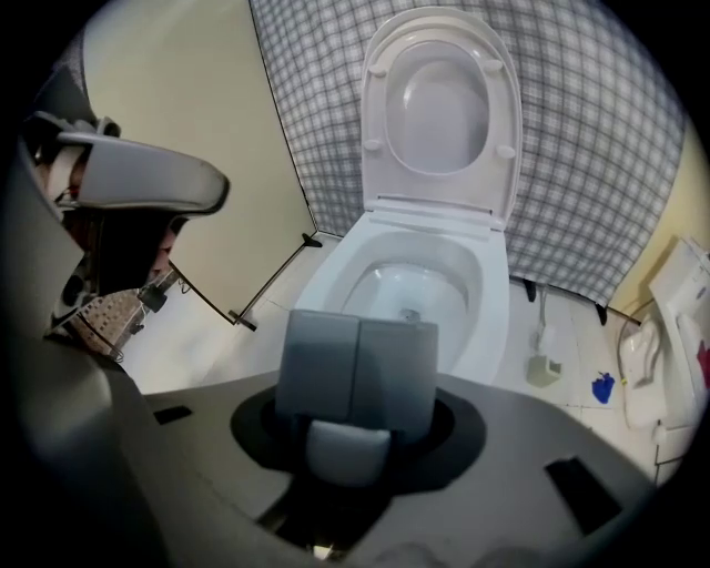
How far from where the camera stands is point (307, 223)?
1.164 metres

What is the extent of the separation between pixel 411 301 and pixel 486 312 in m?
0.274

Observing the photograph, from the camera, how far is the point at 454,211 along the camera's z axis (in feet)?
1.169

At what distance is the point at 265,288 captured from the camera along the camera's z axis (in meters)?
0.952

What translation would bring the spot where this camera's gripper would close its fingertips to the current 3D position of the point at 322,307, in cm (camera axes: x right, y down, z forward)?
(-5.1, -1.0, 16.8)

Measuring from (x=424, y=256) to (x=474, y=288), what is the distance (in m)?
0.168

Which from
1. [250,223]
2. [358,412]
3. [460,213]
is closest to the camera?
[358,412]

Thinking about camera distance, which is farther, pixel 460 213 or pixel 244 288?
pixel 244 288

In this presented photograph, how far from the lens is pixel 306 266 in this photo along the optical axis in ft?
3.402

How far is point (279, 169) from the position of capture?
2.738 feet

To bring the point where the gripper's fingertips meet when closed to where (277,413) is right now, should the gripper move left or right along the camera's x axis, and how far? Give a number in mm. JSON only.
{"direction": "left", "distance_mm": 26}

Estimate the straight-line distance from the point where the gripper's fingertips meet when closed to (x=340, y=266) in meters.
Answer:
0.245

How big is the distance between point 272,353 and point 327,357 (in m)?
0.763

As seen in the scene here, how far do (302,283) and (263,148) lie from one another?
0.810m

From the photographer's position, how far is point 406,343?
0.065 meters

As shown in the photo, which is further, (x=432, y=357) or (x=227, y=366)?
(x=227, y=366)

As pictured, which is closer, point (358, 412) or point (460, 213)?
point (358, 412)

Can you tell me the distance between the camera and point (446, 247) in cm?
36.5

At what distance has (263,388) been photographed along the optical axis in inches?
2.72

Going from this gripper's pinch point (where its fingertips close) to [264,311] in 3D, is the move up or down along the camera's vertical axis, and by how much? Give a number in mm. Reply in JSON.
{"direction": "down", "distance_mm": 105}

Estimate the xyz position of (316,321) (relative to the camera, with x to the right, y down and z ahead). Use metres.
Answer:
(-0.016, 0.016, 0.066)

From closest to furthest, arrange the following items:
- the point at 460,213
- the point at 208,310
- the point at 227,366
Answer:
1. the point at 460,213
2. the point at 227,366
3. the point at 208,310

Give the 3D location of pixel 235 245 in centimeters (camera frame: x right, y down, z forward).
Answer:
(-63.0, -19.0, 74.9)

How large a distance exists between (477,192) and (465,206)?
1.79 inches

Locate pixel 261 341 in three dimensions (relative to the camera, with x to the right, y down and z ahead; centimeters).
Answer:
(-45.9, 28.3, 71.5)

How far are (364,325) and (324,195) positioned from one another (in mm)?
1066

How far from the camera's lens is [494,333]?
0.189 metres
